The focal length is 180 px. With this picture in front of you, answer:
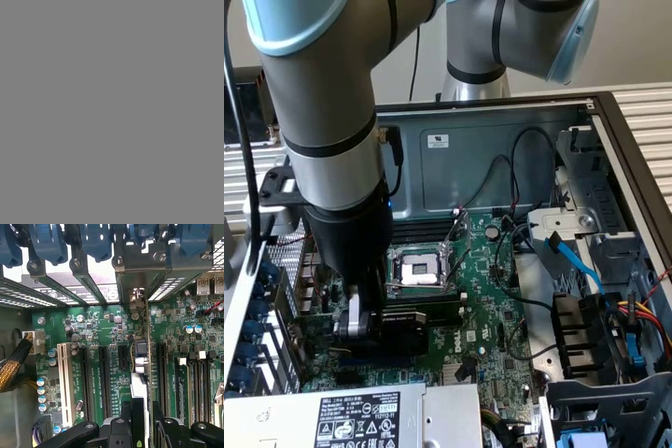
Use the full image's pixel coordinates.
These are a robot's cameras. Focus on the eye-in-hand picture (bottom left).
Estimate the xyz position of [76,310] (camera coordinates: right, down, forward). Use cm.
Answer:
(-3.7, -2.8, 20.1)

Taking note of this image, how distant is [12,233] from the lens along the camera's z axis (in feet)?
0.265

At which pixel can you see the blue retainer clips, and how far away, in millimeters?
[96,243], 76 millimeters

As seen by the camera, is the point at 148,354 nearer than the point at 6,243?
No

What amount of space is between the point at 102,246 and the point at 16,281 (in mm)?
54

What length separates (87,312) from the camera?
0.657 feet

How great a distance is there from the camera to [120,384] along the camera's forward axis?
20.0cm

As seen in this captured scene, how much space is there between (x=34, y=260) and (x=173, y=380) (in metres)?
0.172

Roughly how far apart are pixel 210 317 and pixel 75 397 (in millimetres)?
172

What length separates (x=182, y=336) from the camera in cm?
19.4

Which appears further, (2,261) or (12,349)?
(12,349)

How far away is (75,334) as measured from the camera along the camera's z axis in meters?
0.201

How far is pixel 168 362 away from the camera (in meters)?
0.196

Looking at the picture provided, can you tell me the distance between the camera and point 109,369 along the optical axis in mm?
200

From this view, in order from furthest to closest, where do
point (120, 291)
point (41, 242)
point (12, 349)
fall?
1. point (12, 349)
2. point (120, 291)
3. point (41, 242)

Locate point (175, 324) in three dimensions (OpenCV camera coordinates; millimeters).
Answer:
(69, -13, 194)

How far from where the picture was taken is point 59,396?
20.4 centimetres

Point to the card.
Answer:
(139,378)

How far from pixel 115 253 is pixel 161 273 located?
0.082 feet
